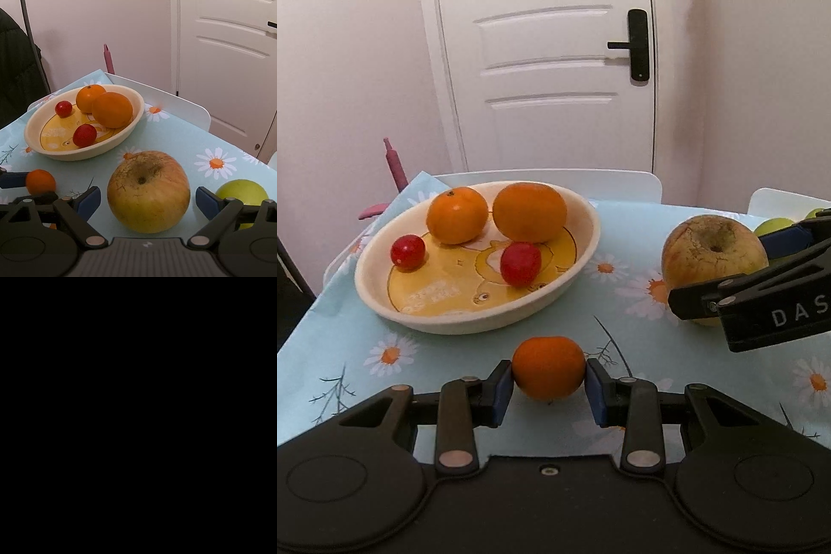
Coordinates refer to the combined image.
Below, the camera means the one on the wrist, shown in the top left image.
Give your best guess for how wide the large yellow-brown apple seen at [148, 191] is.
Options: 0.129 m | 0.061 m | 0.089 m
0.061 m
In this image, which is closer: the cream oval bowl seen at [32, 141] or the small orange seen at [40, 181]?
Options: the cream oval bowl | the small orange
the small orange
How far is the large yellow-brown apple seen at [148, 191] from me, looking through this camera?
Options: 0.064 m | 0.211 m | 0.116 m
0.116 m
